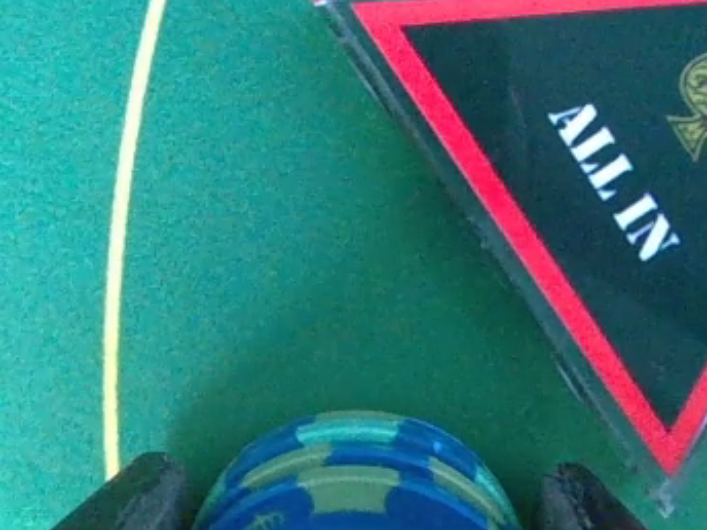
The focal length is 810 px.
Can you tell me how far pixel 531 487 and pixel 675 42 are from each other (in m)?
0.055

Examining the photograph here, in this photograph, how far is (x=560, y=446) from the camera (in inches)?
3.90

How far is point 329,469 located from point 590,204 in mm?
38

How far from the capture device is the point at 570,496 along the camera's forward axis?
0.278 ft

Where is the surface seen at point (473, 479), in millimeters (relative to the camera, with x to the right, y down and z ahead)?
(13, 23, 87)

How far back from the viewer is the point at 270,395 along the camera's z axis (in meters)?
0.099

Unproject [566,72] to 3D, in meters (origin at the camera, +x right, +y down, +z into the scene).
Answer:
(0.022, -0.020, 0.081)

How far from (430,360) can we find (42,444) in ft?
0.160

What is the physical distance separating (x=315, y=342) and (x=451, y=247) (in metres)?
0.020

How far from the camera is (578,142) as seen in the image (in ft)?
0.271

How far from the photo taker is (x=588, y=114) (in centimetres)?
8.2

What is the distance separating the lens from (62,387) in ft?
0.325

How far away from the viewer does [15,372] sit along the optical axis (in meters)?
0.099

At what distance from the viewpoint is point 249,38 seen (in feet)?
0.299
